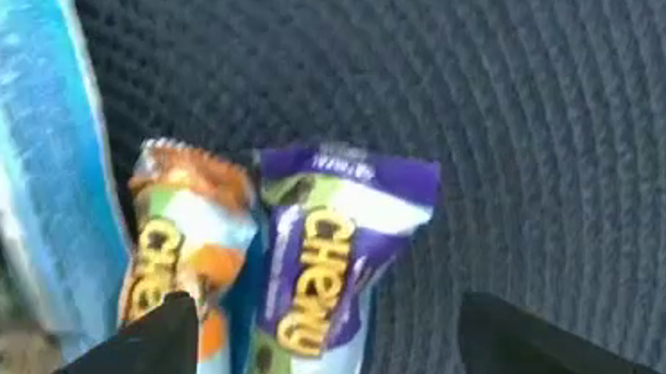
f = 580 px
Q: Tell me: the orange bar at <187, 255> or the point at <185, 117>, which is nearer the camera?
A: Of the orange bar at <187, 255> and the point at <185, 117>, the shallower in depth is the orange bar at <187, 255>.
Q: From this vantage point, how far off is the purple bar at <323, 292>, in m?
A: The estimated depth of the purple bar at <323, 292> from the camera is 0.125 m.
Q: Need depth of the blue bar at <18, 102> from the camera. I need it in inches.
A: The distance from the camera to the blue bar at <18, 102> is 4.5 in.
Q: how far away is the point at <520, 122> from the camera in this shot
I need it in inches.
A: The distance between the lens and the point at <520, 122> is 5.8 in.
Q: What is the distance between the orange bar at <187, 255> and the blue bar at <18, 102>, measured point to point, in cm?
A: From the orange bar at <187, 255> to the blue bar at <18, 102> it is 4.6 cm.
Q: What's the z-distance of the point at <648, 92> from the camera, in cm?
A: Relative to the camera, the point at <648, 92> sits at a depth of 15.0 cm.
